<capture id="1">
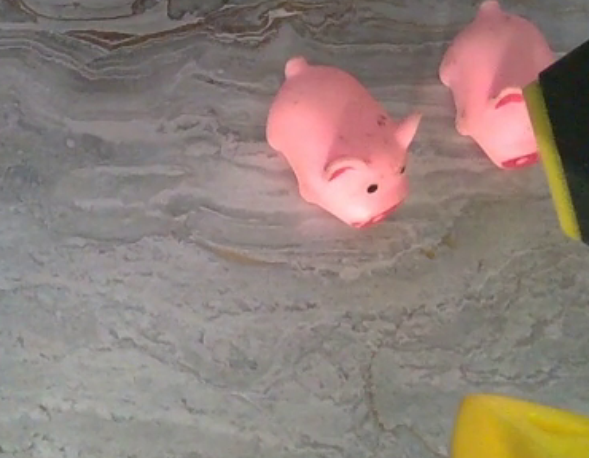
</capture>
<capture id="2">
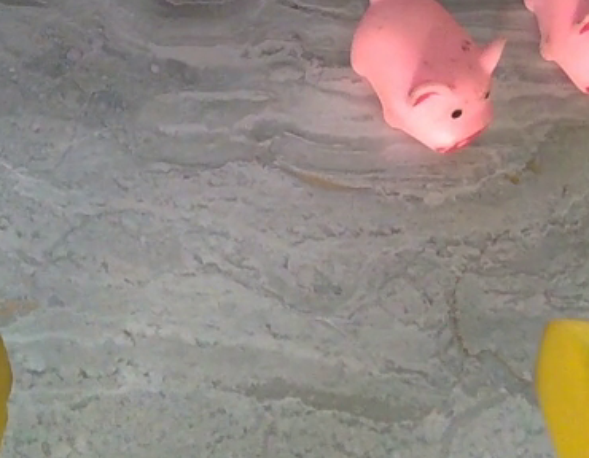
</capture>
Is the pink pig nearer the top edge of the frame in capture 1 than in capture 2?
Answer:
no
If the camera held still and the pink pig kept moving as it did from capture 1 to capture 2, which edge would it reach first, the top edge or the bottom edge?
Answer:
the top edge
